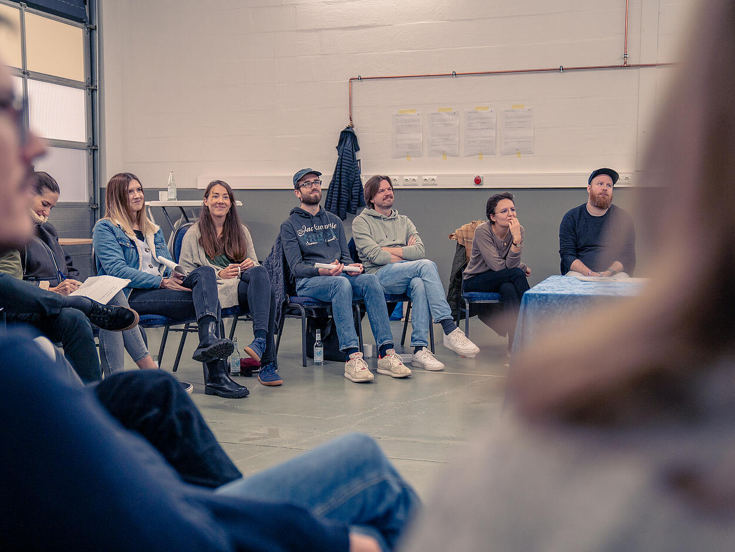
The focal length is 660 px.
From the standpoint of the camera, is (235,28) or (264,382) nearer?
(264,382)

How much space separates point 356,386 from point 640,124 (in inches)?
130

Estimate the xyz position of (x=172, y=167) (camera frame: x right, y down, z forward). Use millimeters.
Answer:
(-1946, -1082, 6582)

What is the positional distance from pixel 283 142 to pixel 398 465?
14.7ft

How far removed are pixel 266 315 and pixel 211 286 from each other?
1.31 ft

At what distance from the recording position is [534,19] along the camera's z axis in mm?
5601

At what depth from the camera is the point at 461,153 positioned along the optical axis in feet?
19.1

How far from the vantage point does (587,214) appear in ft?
15.0

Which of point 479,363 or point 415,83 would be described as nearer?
point 479,363

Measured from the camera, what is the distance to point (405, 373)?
3680 millimetres

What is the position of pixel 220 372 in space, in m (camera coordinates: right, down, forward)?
(-0.75, 0.49, 3.37)

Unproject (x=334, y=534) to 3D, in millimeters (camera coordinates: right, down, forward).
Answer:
(-35, 277, 704)

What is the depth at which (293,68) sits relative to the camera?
6.21 metres

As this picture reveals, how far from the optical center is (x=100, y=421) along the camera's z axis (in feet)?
1.85

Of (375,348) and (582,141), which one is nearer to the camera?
(375,348)

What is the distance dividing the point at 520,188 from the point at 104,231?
3.53 metres

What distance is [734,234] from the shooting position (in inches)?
10.8

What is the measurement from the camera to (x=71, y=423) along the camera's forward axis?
1.80ft

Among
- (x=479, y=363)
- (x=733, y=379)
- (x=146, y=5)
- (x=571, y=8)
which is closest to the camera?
(x=733, y=379)

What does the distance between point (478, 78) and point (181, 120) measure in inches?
116

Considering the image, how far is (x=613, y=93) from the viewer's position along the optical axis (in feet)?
17.9

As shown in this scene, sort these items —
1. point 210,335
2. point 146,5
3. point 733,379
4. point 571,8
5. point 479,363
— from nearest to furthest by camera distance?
point 733,379 < point 210,335 < point 479,363 < point 571,8 < point 146,5

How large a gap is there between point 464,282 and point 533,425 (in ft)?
13.8
